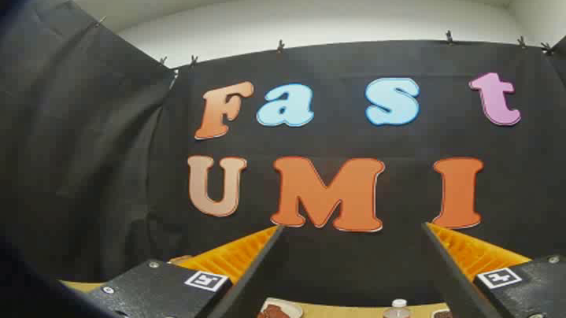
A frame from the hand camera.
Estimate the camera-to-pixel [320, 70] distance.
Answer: Around 0.871m.
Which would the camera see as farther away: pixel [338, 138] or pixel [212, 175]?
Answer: Pixel [212, 175].
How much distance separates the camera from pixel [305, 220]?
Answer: Around 0.757m.
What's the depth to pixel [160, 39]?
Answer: Around 1.777m.
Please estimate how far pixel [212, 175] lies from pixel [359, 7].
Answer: Around 1.572m.
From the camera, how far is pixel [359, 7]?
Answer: Around 1.453m.
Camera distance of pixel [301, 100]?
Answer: Around 0.865m.
